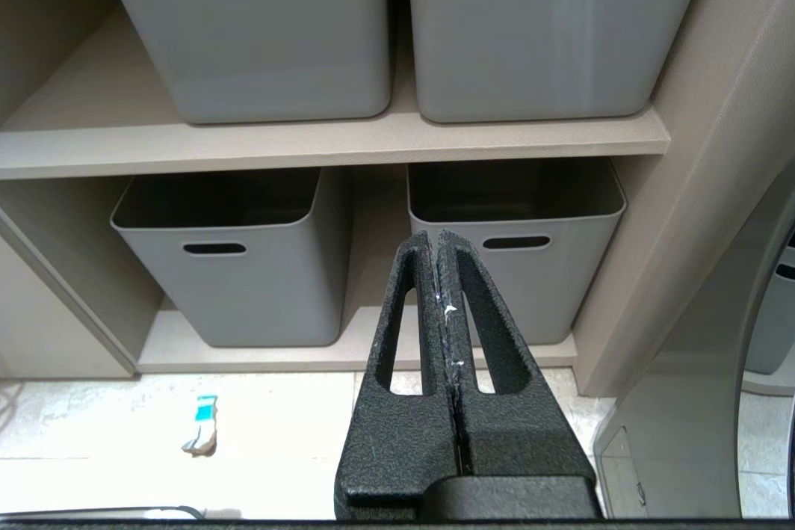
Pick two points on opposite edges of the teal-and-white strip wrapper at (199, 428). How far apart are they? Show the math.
True size ~ 9.9 cm
Opposite edges: (198, 455), (201, 395)
Size in the image = sqrt((201 - 198)**2 + (455 - 395)**2) = 60 px
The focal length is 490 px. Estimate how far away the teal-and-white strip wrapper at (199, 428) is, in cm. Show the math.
Depth = focal length * true size / size in the image = 490 * 9.9 / 60 = 80.8 cm
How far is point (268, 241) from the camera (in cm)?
59.5
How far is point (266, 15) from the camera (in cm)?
42.5
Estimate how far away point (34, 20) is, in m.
0.598
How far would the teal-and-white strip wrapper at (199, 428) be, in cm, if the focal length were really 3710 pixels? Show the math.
Depth = focal length * true size / size in the image = 3710 * 9.9 / 60 = 612.1 cm
